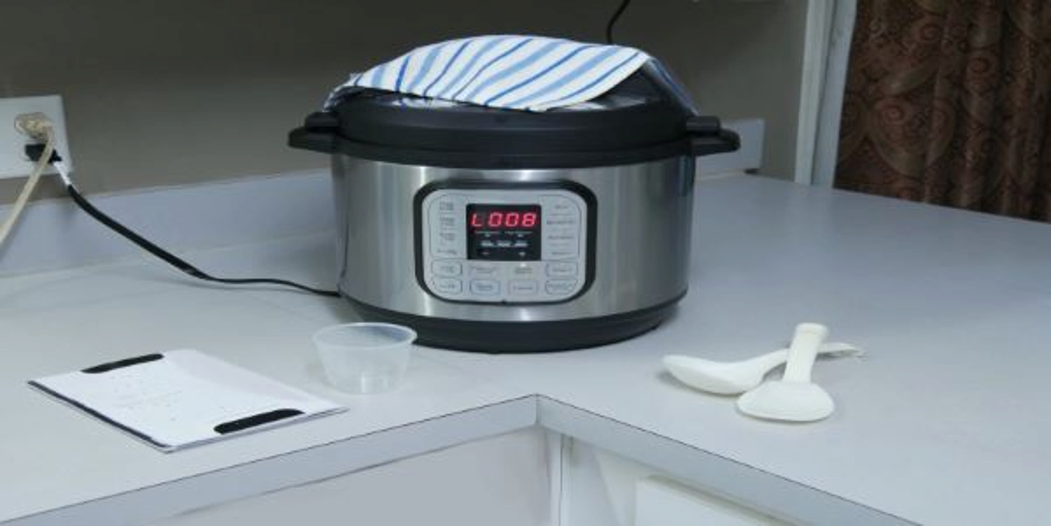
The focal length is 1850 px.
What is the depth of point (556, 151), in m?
1.522
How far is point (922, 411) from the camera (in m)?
1.438
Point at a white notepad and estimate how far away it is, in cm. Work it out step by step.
Position in the image: (181, 398)
Edge pixels: (30, 384), (342, 409)
Apparent size = sqrt((342 - 30)^2 + (409 - 384)^2) = 313 px
True size ≈ 24.5 cm
Distance = focal length * true size / apparent size = 1850 * 24.5 / 313 = 144.8 cm
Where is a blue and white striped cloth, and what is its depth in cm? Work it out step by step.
Position in the image: (507, 71)
Edge pixels: (328, 99), (664, 71)
Apparent size = sqrt((664 - 328)^2 + (99 - 71)^2) = 337 px
True size ≈ 29.1 cm
Distance = focal length * true size / apparent size = 1850 * 29.1 / 337 = 159.7 cm
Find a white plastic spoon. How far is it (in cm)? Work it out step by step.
Position in the image: (738, 369)
Edge pixels: (675, 377), (862, 353)
Apparent size = sqrt((862 - 675)^2 + (377 - 353)^2) = 189 px
True size ≈ 15.0 cm
Distance = focal length * true size / apparent size = 1850 * 15.0 / 189 = 146.8 cm
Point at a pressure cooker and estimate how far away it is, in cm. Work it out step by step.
Position in the image: (514, 213)
Edge pixels: (338, 213), (689, 213)
Apparent size = 689 - 338 = 351 px
True size ≈ 29.4 cm
Distance = focal length * true size / apparent size = 1850 * 29.4 / 351 = 155.0 cm
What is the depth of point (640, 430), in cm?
140.0
